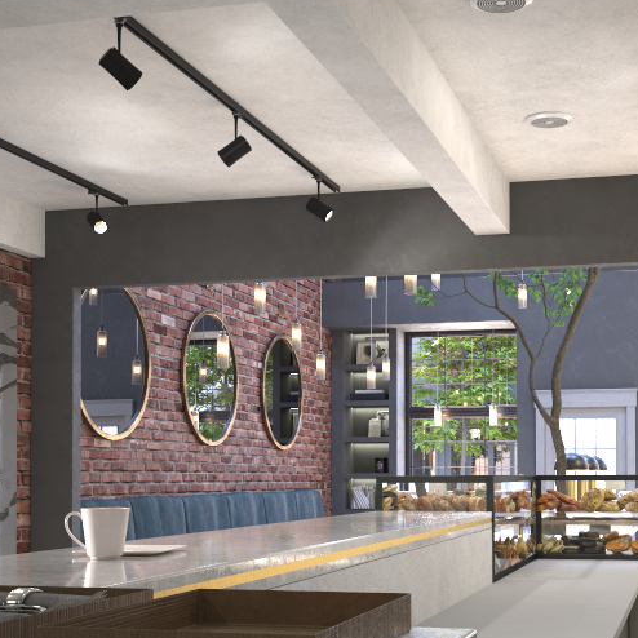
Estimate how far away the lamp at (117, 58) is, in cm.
416.8
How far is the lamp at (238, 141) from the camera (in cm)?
523.7
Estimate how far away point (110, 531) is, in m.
2.21
